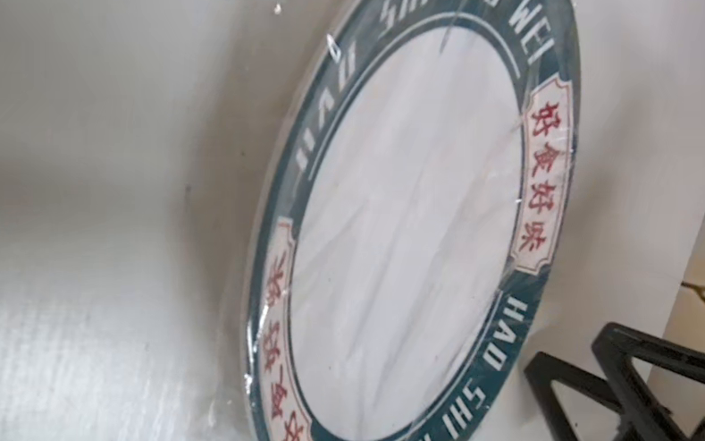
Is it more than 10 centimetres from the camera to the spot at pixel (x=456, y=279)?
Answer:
yep
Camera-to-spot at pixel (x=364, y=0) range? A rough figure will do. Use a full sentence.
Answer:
The distance from the camera to the spot at pixel (x=364, y=0) is 15 centimetres.
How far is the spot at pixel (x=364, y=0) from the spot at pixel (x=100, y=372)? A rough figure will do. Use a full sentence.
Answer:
Between the spot at pixel (x=364, y=0) and the spot at pixel (x=100, y=372), the distance is 10 centimetres.
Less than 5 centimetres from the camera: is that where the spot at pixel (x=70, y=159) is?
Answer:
nope
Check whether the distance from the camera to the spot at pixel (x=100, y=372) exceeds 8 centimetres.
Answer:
yep
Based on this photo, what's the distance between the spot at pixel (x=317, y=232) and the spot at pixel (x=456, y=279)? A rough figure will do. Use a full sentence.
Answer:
Going straight from the spot at pixel (x=317, y=232) to the spot at pixel (x=456, y=279) covers 9 centimetres.
